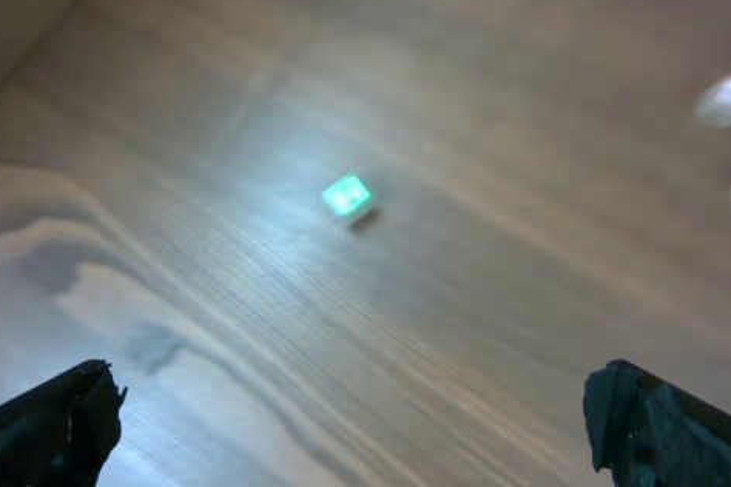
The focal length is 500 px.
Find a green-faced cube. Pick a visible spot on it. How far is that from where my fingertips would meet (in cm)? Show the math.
Where the fingertips would meet: pixel (355, 387), depth ≈ 9.5 cm
Green-faced cube: pixel (347, 196), depth ≈ 42.9 cm
Forward = object depth − fingertip depth = 42.9 − 9.5 = 33.4 cm
Right of the fingertips ≈ -1.0 cm
Down from the fingertips ≈ -4.6 cm
Total distance = √(forward² + right² + down²) = √(33.4² + (-1.0)² + (-4.6)²) = 33.7 cm
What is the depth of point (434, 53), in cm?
49.5
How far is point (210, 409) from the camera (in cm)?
41.8
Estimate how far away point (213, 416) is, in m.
0.416
